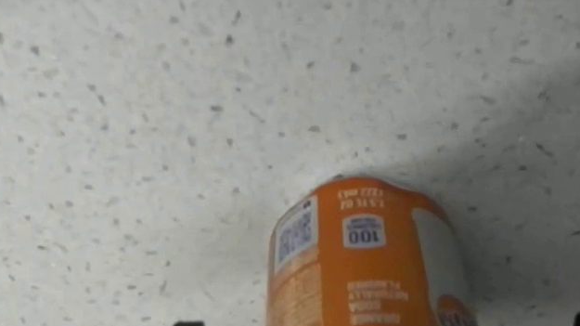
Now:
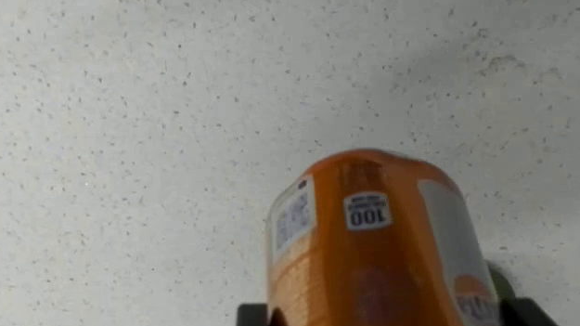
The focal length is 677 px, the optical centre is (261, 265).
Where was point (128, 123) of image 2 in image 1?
[114, 141]
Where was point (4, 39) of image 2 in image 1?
out of view
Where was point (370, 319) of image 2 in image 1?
moved
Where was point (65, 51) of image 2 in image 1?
out of view
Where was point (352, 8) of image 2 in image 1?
out of view
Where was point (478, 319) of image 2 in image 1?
on the gripper
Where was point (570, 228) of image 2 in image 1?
out of view
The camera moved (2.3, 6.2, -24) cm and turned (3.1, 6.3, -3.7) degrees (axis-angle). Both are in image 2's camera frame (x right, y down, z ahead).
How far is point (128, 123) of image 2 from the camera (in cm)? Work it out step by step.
In image 1: (114, 141)
Lens distortion: small
Corrected for the turn = (114, 141) rotated by (-3.1, -6.3, 3.7) degrees = (43, 164)
Shift in x = 43 - 128 = -85 px
Pixels from centre = 43 - 261 = -218 px
Depth = (focal length * move right - pixels from centre * move ahead) / shift = (677 * 2.3 - (-218) * (-24)) / (-85) = (1557.1 - 5232) / (-85) = -3674.9 / (-85) = 43.2 cm
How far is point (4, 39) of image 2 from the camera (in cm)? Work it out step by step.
In image 1: out of view, so can't triangulate
Estimated depth ~ 39.7 cm
